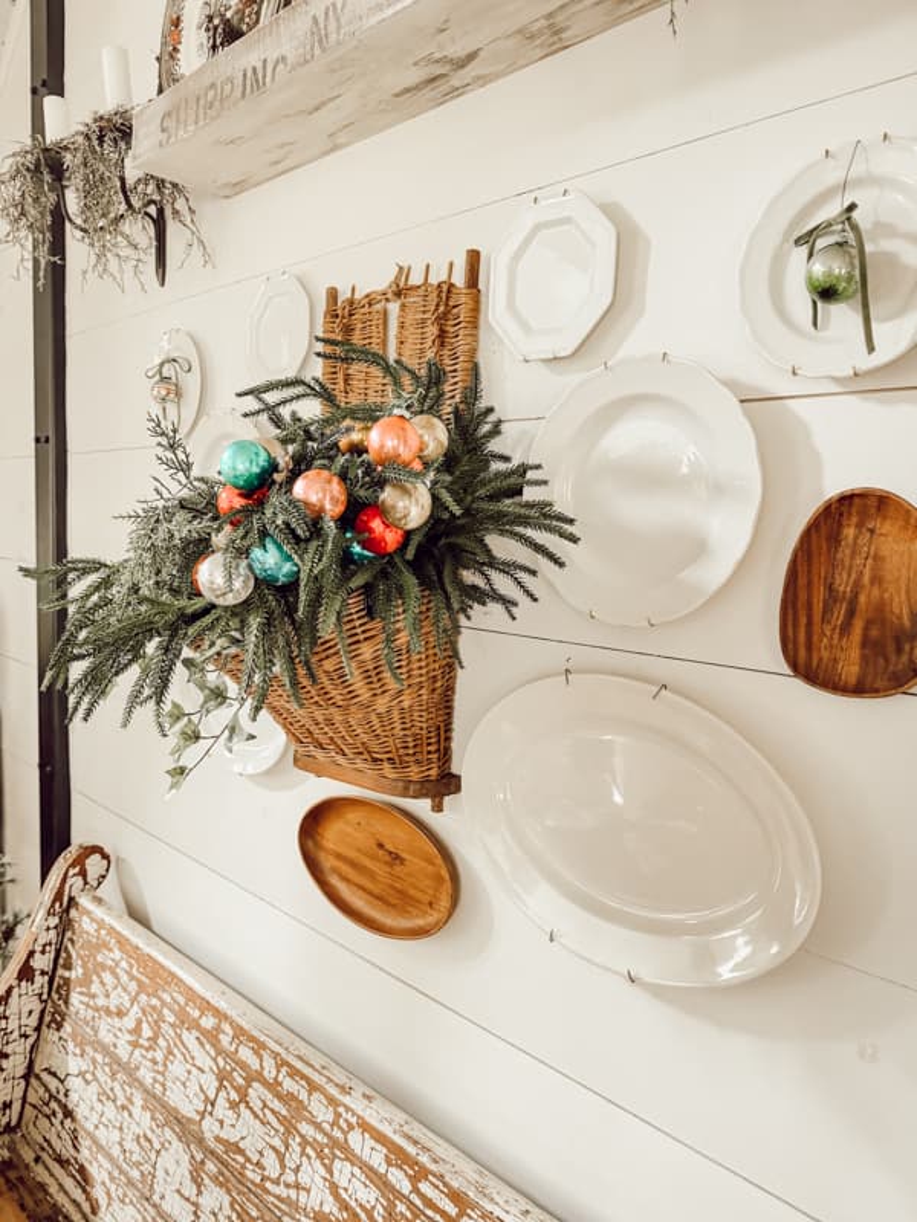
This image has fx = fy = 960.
Distance of the oval wooden tray at (379,866) from the lens? Measure in cm. ~106.4cm
